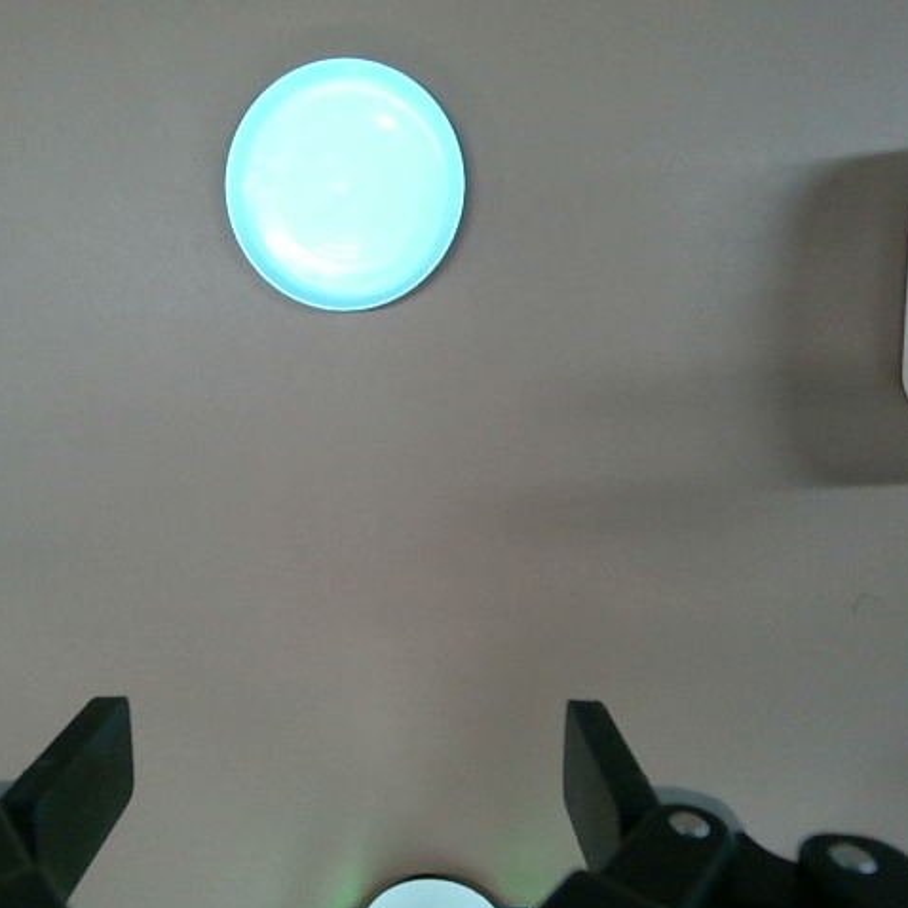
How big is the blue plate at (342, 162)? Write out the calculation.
Real size ≈ 18.5 cm
Edge pixels: (345, 59), (345, 310)
Size in the image = 310 - 59 = 251 px
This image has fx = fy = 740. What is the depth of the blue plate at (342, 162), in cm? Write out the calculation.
Distance from the camera = focal length * real size / size in the image = 740 * 18.5 / 251 = 54.5 cm
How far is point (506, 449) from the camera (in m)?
0.615
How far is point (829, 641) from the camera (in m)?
0.631
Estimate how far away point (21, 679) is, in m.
0.689
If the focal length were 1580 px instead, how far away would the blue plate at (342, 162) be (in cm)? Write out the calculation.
Distance from the camera = focal length * real size / size in the image = 1580 * 18.5 / 251 = 116.5 cm
